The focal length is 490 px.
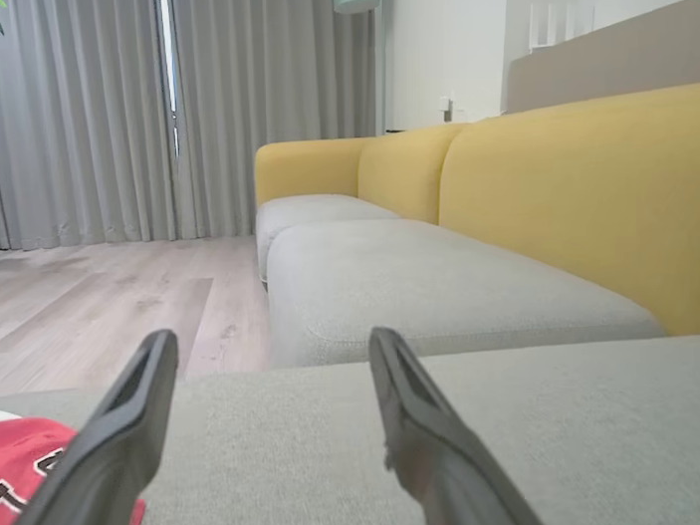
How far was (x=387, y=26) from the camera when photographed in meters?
3.417

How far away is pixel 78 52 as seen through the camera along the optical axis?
331.6 centimetres

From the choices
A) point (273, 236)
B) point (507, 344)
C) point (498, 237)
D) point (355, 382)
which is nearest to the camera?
point (355, 382)

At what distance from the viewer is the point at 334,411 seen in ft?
1.292

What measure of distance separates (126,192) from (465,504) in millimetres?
3920

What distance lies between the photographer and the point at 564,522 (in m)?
0.279

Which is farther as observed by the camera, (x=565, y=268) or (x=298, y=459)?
(x=565, y=268)

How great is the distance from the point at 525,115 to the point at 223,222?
108.07 inches

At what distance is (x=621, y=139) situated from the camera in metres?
0.969

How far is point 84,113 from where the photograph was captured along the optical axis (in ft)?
11.125

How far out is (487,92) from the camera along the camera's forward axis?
2.123 meters

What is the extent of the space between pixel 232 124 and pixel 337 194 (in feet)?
4.071

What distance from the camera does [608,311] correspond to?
79.3cm

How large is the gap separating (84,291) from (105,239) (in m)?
1.542

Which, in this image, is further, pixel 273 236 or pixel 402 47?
pixel 402 47

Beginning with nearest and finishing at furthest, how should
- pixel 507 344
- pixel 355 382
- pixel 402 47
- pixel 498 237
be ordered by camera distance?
pixel 355 382 < pixel 507 344 < pixel 498 237 < pixel 402 47

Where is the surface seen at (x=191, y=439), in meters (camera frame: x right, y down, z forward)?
(-0.120, 0.136, 0.351)

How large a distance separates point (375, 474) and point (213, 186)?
11.832ft

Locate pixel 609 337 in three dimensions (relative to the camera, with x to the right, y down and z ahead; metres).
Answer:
(0.373, 0.110, 0.761)

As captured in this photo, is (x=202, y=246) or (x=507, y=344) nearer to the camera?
(x=507, y=344)

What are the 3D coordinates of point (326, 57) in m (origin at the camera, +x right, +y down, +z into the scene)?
(-0.187, -1.497, 3.706)

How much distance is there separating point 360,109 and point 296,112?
49.0 cm

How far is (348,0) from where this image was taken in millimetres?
3151
